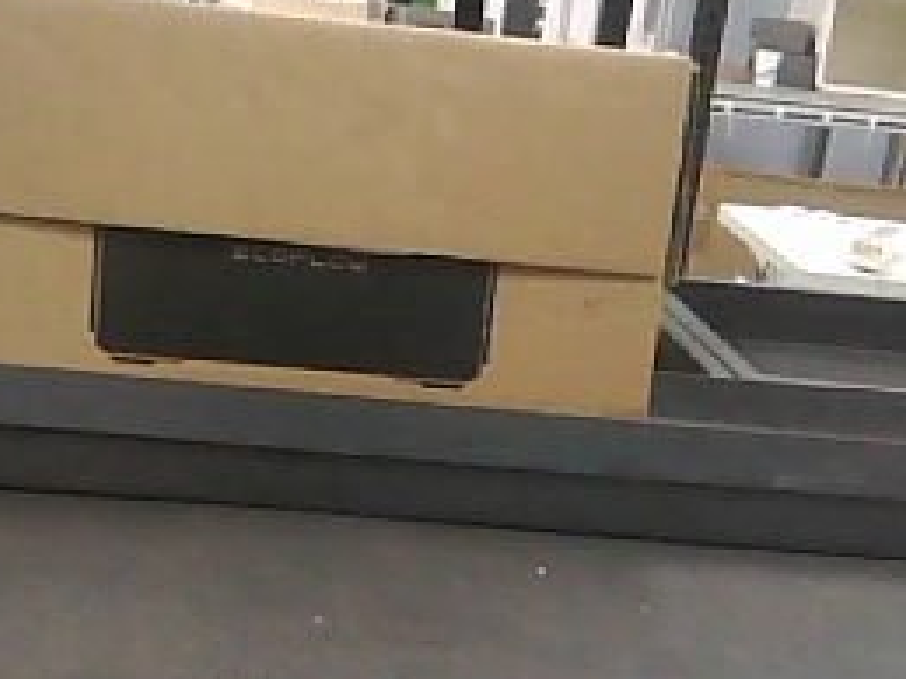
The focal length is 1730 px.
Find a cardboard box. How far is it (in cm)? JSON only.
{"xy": [162, 187], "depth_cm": 102.1}
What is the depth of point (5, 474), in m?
1.025
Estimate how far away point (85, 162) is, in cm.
100.9
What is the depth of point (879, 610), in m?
0.957
